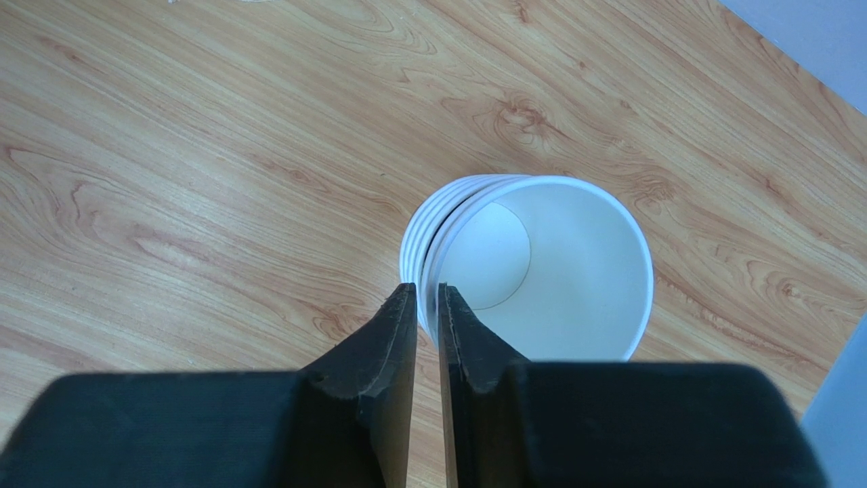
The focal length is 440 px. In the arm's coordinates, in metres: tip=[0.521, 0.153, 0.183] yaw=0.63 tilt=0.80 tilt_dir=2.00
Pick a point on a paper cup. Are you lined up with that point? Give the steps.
Paper cup: pixel (550, 264)
Where the gripper would land if lowered straight down: (382, 245)
Error right in the image ~ 0.072 m
Error up in the image ~ -0.001 m
Image right, in the arm's axes = (cos(yaw), sin(yaw)) = (cos(0.63), sin(0.63)) = (0.808, 0.589)
Image up, in the arm's axes = (-sin(yaw), cos(yaw)) = (-0.589, 0.808)
Move = error right * image right + error up * image up = 0.072 * (0.808, 0.589) + (-0.001) * (-0.589, 0.808) = (0.059, 0.042) m
Goal = tip + move = (0.521, 0.153) + (0.059, 0.042) = (0.580, 0.195) m
Length of the move = sqrt(0.059**2 + 0.042**2) = 0.072 m
Lined up (within 0.02 m)? 0.072 >= 0.02, so no
